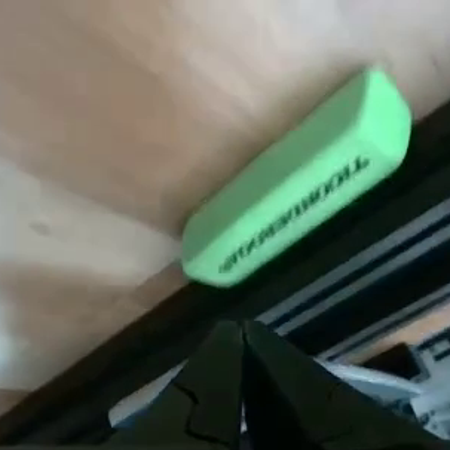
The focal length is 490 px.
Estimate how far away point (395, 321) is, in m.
0.163
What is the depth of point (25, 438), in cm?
16.8
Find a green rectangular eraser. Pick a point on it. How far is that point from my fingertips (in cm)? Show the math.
Where the fingertips would meet: at (249, 347), depth ≈ 10.9 cm
Green rectangular eraser: at (343, 149), depth ≈ 9.6 cm
Forward = object depth − fingertip depth = 9.6 − 10.9 = -1.3 cm
Right of the fingertips ≈ 1.7 cm
Down from the fingertips ≈ -4.1 cm
Distance = √(forward² + right² + down²) = √((-1.3)² + 1.7² + (-4.1)²) = 4.6 cm
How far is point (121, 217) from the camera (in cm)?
10.7
